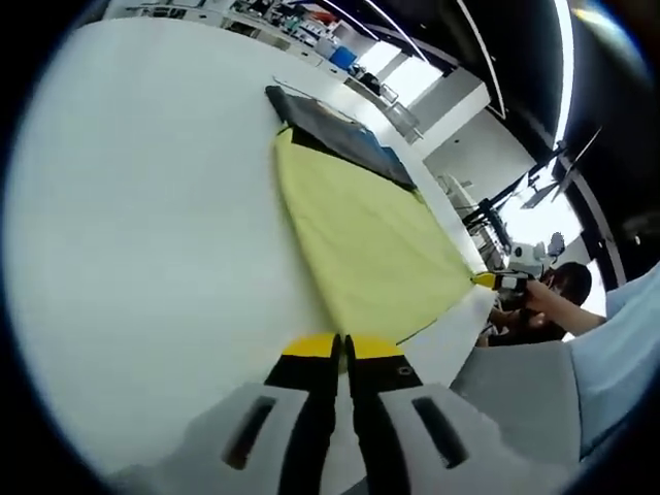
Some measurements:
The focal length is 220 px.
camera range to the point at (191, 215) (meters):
0.1
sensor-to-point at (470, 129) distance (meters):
3.8
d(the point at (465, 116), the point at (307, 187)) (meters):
4.7
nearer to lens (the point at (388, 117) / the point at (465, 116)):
point at (388, 117)
